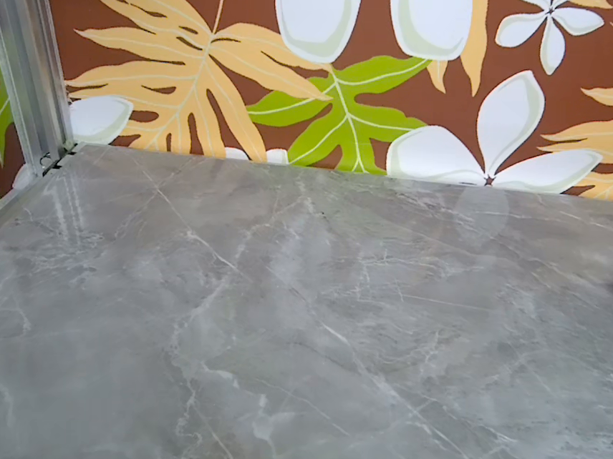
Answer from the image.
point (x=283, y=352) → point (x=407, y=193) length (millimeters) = 227
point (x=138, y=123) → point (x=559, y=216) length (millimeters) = 441
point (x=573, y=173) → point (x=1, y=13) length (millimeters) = 584
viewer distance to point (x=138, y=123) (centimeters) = 53.1
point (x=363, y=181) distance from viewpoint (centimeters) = 47.6
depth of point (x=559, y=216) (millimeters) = 449
